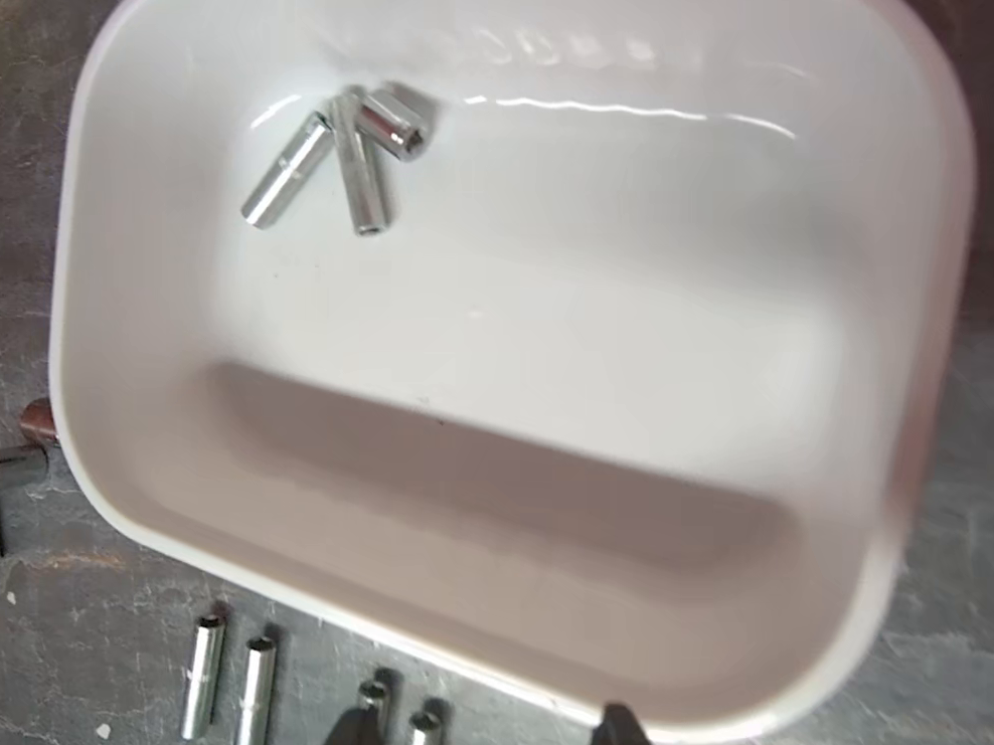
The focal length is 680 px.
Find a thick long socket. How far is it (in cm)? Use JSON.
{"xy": [424, 725], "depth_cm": 24.5}
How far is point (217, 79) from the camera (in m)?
0.241
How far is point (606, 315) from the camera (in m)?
0.218
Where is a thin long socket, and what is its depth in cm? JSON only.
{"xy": [209, 637], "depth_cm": 28.0}
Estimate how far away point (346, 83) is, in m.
0.245
